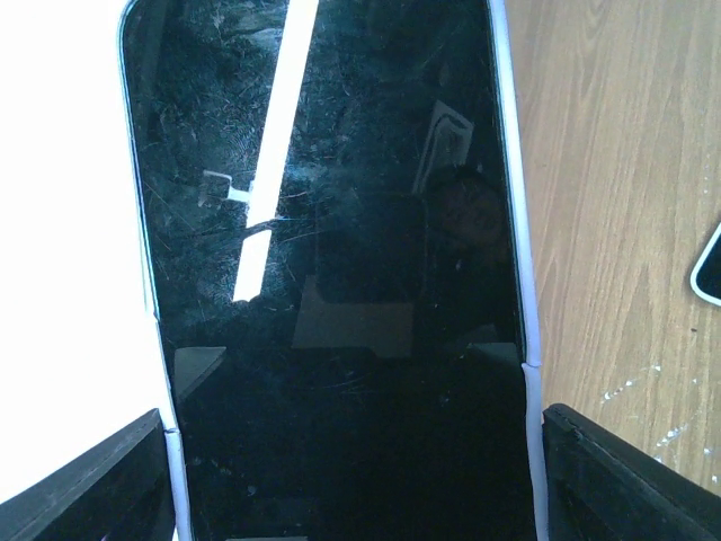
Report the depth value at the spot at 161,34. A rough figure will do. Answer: approximately 8 centimetres
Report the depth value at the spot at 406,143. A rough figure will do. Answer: approximately 8 centimetres
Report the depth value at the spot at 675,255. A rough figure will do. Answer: approximately 30 centimetres
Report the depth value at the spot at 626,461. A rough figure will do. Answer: approximately 7 centimetres
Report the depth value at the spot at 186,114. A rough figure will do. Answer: approximately 8 centimetres
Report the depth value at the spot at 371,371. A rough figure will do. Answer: approximately 8 centimetres
